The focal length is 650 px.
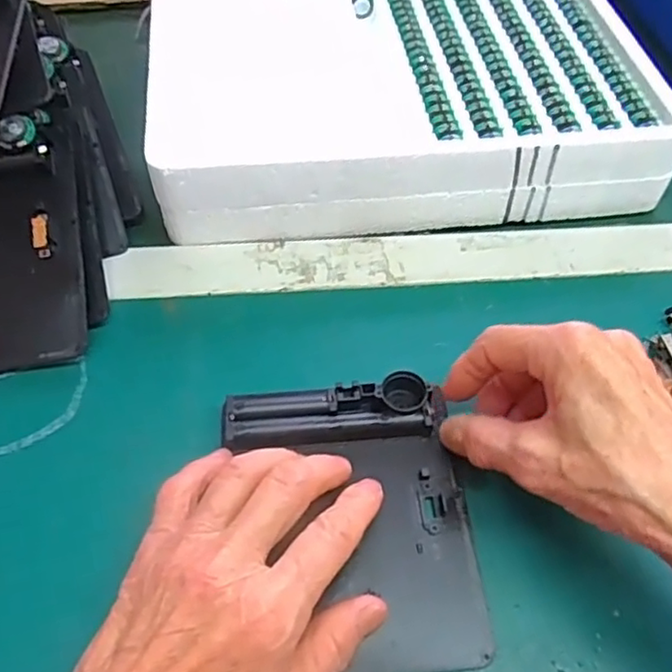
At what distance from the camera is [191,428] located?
12.43 inches

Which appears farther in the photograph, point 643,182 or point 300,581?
point 643,182

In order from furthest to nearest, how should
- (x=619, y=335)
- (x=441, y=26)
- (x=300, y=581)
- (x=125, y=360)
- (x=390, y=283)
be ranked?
1. (x=441, y=26)
2. (x=390, y=283)
3. (x=125, y=360)
4. (x=619, y=335)
5. (x=300, y=581)

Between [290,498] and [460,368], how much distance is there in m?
0.099

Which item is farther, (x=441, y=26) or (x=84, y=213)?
(x=441, y=26)

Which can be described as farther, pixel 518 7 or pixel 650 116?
pixel 518 7

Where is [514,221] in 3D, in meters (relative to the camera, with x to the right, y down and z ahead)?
(0.115, -0.074, 0.411)

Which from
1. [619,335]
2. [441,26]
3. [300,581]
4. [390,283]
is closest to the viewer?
[300,581]

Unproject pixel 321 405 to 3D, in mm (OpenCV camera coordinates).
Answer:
(-7, 33, 310)

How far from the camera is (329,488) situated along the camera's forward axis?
0.268 metres

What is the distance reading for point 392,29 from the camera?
17.83 inches

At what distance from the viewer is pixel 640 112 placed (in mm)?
399

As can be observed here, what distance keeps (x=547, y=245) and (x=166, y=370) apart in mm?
235

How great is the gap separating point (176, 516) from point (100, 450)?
7.0cm

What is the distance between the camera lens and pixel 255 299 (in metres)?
0.367

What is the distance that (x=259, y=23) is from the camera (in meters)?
0.453

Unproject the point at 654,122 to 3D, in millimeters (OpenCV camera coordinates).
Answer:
(196, -131, 390)

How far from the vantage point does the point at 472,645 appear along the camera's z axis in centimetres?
25.9

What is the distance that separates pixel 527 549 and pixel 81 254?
267 millimetres

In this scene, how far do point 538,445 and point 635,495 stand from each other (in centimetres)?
3.9

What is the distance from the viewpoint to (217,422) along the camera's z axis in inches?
12.44

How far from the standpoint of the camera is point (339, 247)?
1.286 feet

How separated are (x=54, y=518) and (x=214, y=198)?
184 millimetres
